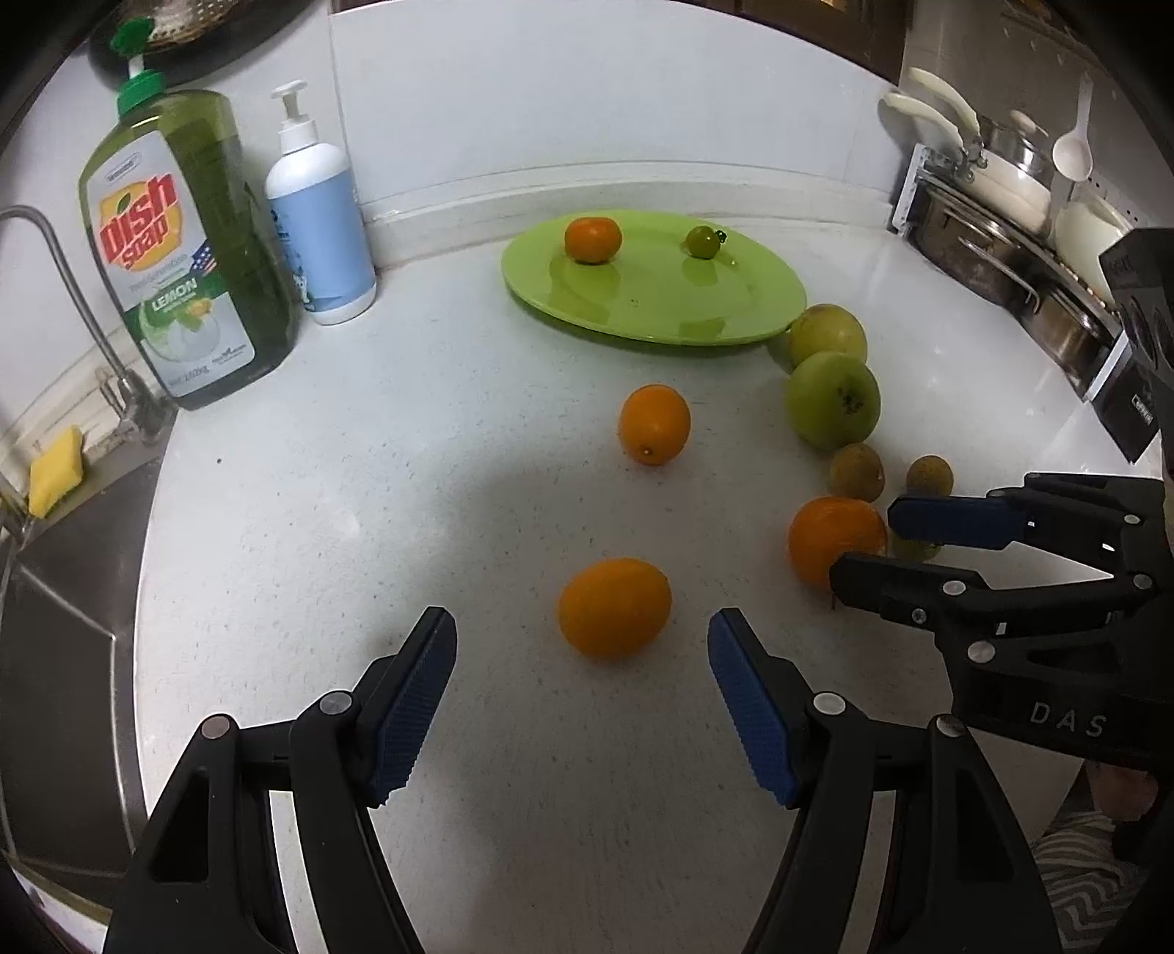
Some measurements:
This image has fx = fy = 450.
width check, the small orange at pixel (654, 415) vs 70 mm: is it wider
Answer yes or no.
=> no
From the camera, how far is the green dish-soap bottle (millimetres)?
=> 191 mm
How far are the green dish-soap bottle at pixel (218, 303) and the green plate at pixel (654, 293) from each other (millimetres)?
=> 293 mm
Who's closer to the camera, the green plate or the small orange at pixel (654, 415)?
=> the small orange
